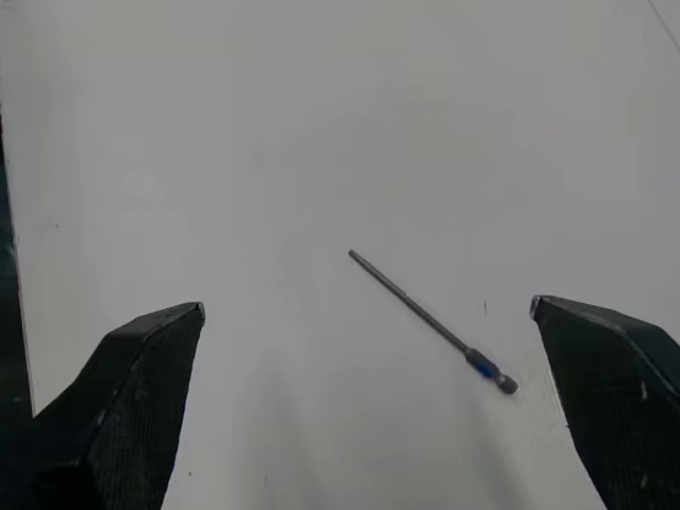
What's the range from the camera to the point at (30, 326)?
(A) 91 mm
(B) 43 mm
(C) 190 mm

(C)

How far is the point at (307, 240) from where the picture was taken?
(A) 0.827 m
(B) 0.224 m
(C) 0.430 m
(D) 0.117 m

(B)

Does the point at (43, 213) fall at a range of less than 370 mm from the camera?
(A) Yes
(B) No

(A)

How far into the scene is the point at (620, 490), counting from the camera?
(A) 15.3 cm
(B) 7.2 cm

(B)

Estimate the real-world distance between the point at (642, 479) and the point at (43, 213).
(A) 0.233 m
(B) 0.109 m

(A)

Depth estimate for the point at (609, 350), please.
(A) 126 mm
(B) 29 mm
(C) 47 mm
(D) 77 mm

(D)

